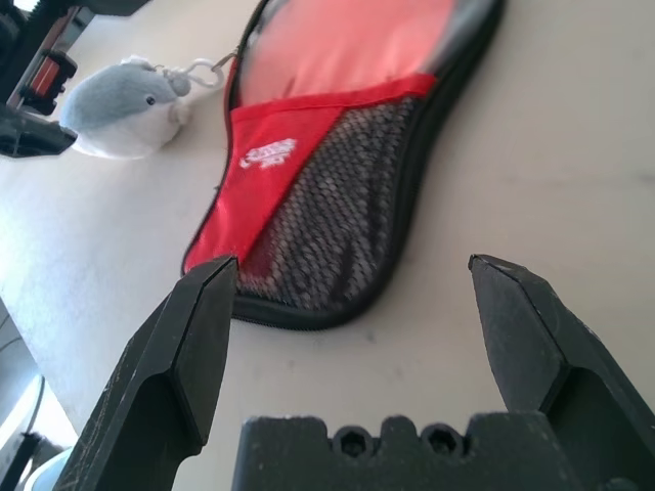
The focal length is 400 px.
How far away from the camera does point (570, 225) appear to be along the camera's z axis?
0.461ft

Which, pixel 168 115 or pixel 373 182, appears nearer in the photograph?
pixel 373 182

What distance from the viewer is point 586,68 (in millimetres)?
166

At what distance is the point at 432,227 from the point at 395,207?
1.8 cm

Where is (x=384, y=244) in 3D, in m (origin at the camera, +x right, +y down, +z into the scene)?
(0.026, 0.000, 0.166)

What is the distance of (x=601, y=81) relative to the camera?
0.524ft

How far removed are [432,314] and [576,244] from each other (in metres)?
0.055

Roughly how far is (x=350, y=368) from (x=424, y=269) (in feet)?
0.162

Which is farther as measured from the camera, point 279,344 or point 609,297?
point 279,344

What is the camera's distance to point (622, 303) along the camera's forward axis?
0.122 m

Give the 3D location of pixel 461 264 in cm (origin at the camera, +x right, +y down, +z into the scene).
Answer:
(5.4, 0.7, 15.5)

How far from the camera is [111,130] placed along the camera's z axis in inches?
11.43

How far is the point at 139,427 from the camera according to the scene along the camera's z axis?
6.8 cm

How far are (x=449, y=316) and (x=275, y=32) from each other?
0.239 meters

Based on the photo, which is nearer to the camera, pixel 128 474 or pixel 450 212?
pixel 128 474

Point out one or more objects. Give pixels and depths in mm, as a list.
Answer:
- metal clip (210,69): 344 mm
- small grey pouch (127,102): 285 mm
- small white logo (268,151): 224 mm

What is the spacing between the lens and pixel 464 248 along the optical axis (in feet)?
0.517

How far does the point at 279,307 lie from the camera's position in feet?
0.584
